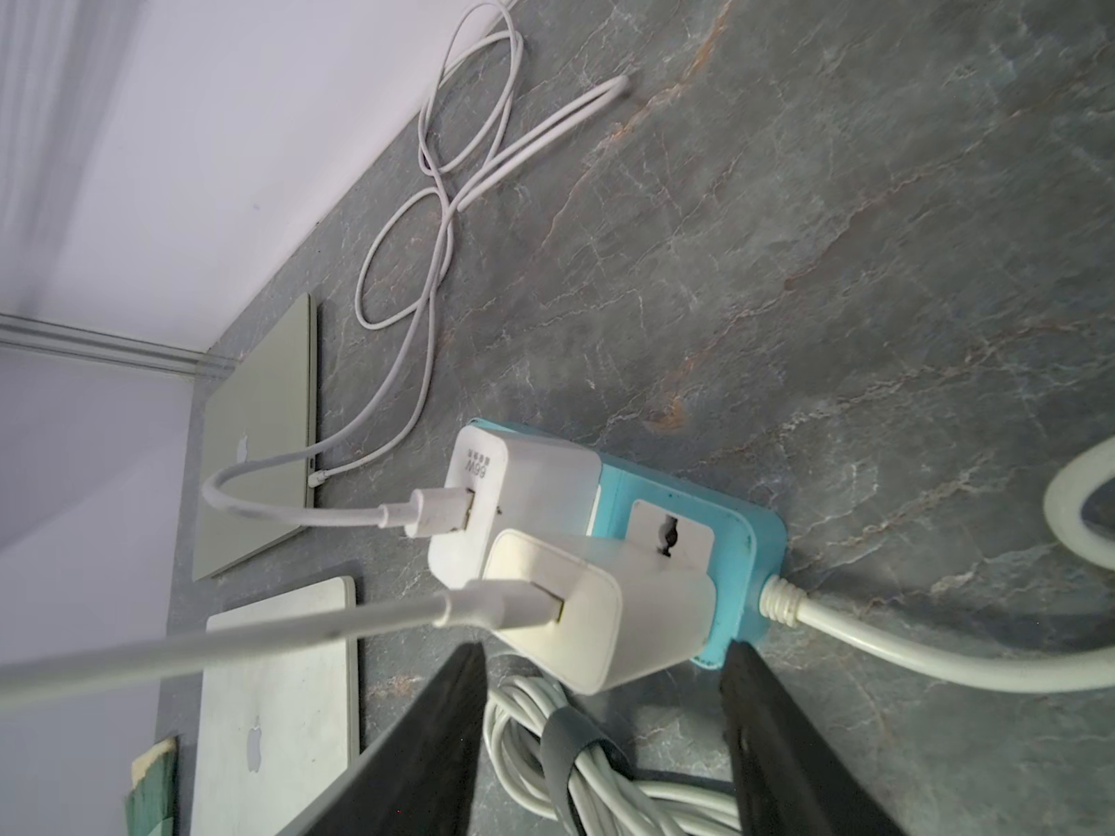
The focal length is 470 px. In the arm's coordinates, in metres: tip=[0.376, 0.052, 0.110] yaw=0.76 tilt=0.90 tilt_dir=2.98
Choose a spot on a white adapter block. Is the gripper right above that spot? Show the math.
White adapter block: at (533, 477)
Where the gripper would land: (732, 620)
Error right in the picture ≈ -0.051 m
Error up in the picture ≈ 0.041 m
Picture right, in the arm's axes = (cos(yaw), sin(yaw)) = (cos(0.76), sin(0.76)) = (0.725, 0.689)
Picture up, in the arm's axes = (-sin(yaw), cos(yaw)) = (-0.689, 0.725)
Move = error right × picture right + error up × picture up = -0.051 × (0.725, 0.689) + 0.041 × (-0.689, 0.725) = (-0.065, -0.005) m
New position = tip + move = (0.376, 0.052) + (-0.065, -0.005) = (0.311, 0.047) m
Distance to move = √((-0.065)² + (-0.005)²) = 0.065 m
Lined up (within 0.02 m)? 0.065 ≥ 0.02, so no
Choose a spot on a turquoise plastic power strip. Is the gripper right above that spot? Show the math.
Turquoise plastic power strip: at (746, 527)
Where the gripper would land: (732, 620)
Error right in the picture ≈ 0.006 m
Error up in the picture ≈ 0.026 m
Picture right, in the arm's axes = (cos(yaw), sin(yaw)) = (cos(0.76), sin(0.76)) = (0.725, 0.689)
Picture up, in the arm's axes = (-sin(yaw), cos(yaw)) = (-0.689, 0.725)
Move = error right × picture right + error up × picture up = 0.006 × (0.725, 0.689) + 0.026 × (-0.689, 0.725) = (-0.014, 0.023) m
New position = tip + move = (0.376, 0.052) + (-0.014, 0.023) = (0.362, 0.075) m
Distance to move = √((-0.014)² + 0.023²) = 0.027 m
Lined up (within 0.02 m)? 0.027 ≥ 0.02, so no
